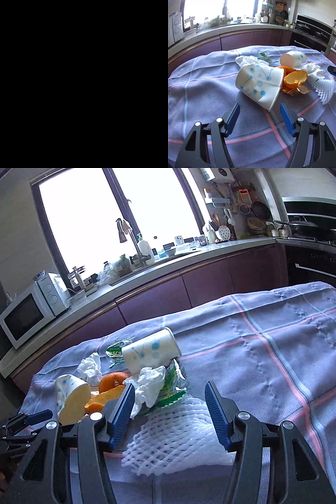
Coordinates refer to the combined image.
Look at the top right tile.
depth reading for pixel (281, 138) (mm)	100
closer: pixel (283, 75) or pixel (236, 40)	pixel (283, 75)
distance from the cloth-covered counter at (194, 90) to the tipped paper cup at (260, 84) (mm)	150
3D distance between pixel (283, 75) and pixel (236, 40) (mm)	585
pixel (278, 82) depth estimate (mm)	130
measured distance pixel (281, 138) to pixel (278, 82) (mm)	96
